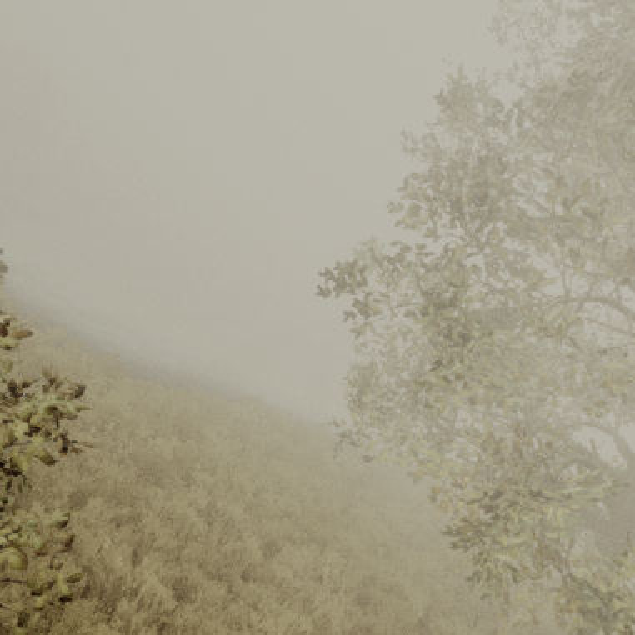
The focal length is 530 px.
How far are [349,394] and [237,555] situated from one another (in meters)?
5.54

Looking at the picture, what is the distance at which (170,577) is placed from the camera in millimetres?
6316

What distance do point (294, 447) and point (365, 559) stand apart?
443 centimetres

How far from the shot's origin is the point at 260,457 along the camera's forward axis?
12.2m

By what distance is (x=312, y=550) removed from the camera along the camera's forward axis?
9.12 meters

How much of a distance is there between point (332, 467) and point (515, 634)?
5072 millimetres

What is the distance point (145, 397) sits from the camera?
1237 centimetres

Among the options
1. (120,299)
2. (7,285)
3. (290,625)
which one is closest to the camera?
(290,625)

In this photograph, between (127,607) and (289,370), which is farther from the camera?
(289,370)

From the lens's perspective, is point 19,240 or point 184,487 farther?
point 19,240

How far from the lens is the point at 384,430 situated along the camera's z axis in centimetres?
1081

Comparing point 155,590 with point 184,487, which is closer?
point 155,590

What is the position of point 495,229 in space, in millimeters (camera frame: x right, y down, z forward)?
(2520, -1290, 7867)

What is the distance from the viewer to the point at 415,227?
26.2 feet

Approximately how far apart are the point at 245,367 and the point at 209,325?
1292cm

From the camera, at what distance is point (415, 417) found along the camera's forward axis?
12.4 metres

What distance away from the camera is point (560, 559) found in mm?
7830

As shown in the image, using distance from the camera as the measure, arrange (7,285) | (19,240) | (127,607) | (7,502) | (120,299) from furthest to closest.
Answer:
(19,240), (120,299), (7,285), (127,607), (7,502)

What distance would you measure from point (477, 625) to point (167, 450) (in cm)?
648

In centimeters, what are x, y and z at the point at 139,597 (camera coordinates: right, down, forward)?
(-190, 294, 568)

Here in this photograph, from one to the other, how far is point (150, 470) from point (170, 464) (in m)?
0.33

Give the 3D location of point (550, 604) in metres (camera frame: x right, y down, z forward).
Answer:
(4.75, 5.89, 12.05)
